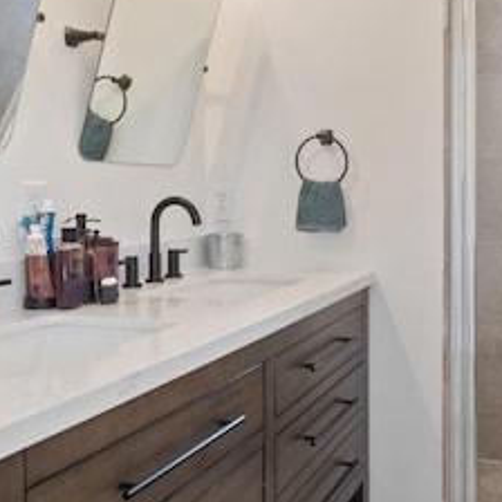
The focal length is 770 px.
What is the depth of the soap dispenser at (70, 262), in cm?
171.3
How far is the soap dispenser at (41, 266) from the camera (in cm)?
167.7
